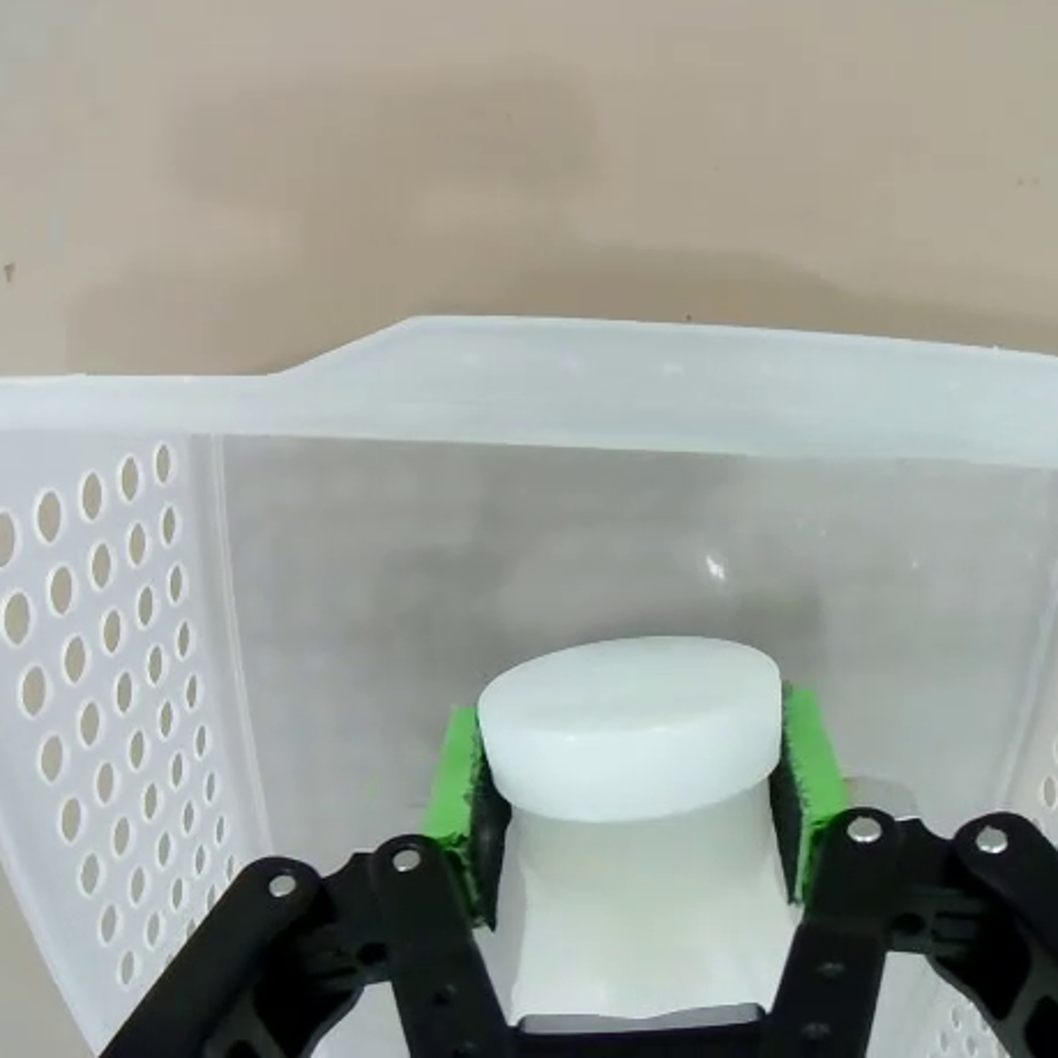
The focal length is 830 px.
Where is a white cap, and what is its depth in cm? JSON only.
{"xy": [623, 729], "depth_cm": 12.3}
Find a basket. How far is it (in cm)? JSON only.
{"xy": [217, 598], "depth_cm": 16.3}
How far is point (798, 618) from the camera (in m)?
0.169
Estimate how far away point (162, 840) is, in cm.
14.1
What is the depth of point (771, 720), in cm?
13.1
